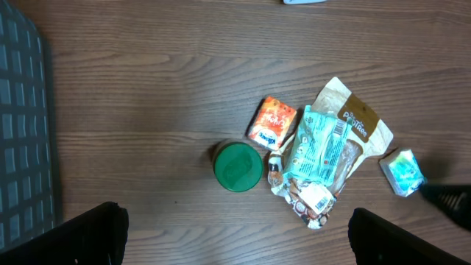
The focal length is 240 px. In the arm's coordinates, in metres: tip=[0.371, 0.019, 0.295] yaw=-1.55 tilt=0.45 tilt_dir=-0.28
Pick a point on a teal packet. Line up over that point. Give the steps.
Teal packet: pixel (322, 131)
Spot straight below the gripper: (210, 149)
Offset right in the image ≈ 0.173 m
Offset up in the image ≈ 0.031 m
Image right, in the arm's axes = (cos(yaw), sin(yaw)) = (cos(-1.55), sin(-1.55)) = (0.021, -1.000)
Image up, in the arm's axes = (-sin(yaw), cos(yaw)) = (1.000, 0.021)
Move = offset right * image right + offset up * image up = 0.173 * (0.021, -1.000) + 0.031 * (1.000, 0.021) = (0.035, -0.172) m
Target = tip + move = (0.371, 0.019) + (0.035, -0.172) = (0.406, -0.153) m
Length of the move = sqrt(0.035^2 + (-0.172)^2) = 0.176 m
Lined up already (within 0.02 m)? 0.176 >= 0.02, so no
